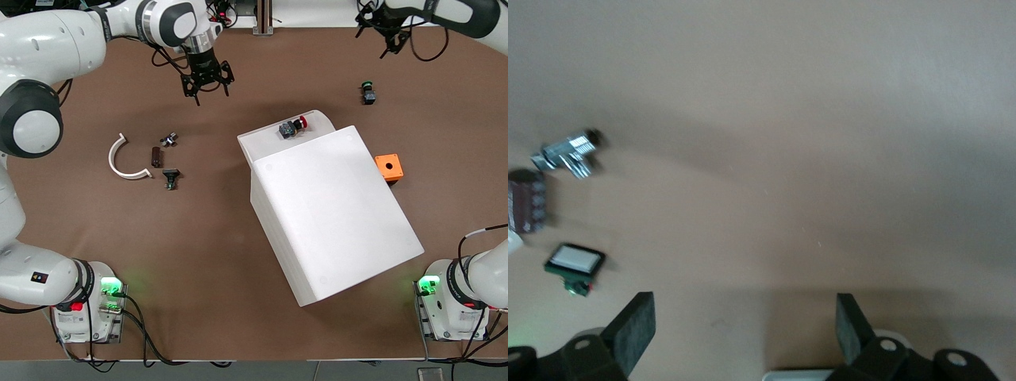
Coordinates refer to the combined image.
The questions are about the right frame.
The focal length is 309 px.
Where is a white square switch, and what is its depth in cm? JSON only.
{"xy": [575, 262], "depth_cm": 32.7}
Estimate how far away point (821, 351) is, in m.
0.417
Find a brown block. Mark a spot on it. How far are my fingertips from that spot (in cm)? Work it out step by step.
Where the fingertips would meet: pixel (745, 310), depth ≈ 16.4 cm
Brown block: pixel (527, 200), depth ≈ 29.3 cm
Ahead = object depth - fingertip depth = 29.3 - 16.4 = 12.9 cm
Right of the fingertips ≈ -21.8 cm
Down from the fingertips ≈ -5.6 cm
Straight-line distance = √(ahead² + right² + down²) = √(12.9² + (-21.8)² + (-5.6)²) = 25.9 cm
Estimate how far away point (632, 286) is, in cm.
37.0
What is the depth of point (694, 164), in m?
0.297
